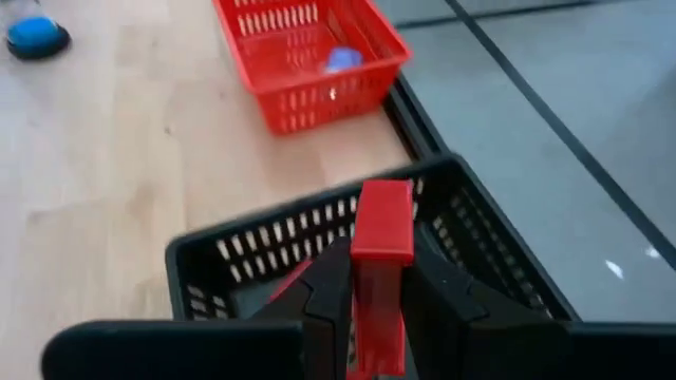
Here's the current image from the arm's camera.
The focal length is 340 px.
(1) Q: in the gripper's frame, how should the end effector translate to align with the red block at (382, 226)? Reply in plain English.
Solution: 0.2 cm to the right and 1.4 cm up should do it.
